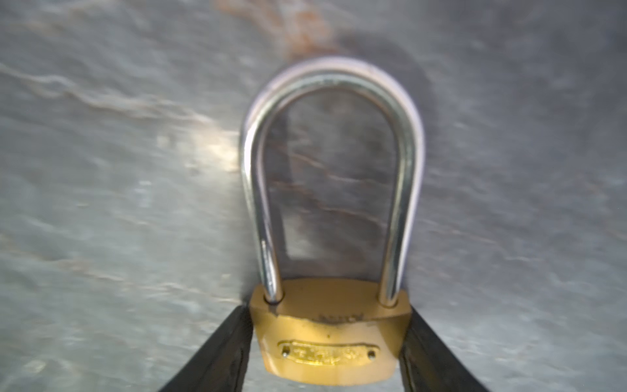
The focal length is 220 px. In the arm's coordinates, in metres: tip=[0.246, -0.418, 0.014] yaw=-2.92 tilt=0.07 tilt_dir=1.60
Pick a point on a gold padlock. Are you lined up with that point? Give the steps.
Gold padlock: pixel (326, 332)
Spot straight below the gripper: (315, 320)
Gap right in the image: about 0.004 m
Gap up in the image: about 0.014 m (measured in the arm's xy plane; from this camera angle, the point appears below the landing spot)
Image right, in the arm's axes = (cos(yaw), sin(yaw)) = (cos(-2.92), sin(-2.92)) = (-0.976, -0.220)
Image up, in the arm's axes = (-sin(yaw), cos(yaw)) = (0.220, -0.976)
Move = gap right * image right + gap up * image up = 0.004 * (-0.976, -0.220) + 0.014 * (0.220, -0.976) = (-0.001, -0.015) m
New position = tip + move = (0.246, -0.418) + (-0.001, -0.015) = (0.245, -0.433) m
Distance to move = sqrt((-0.001)^2 + (-0.015)^2) = 0.015 m
Lined up (within 0.02 m)? 0.015 < 0.02, so yes
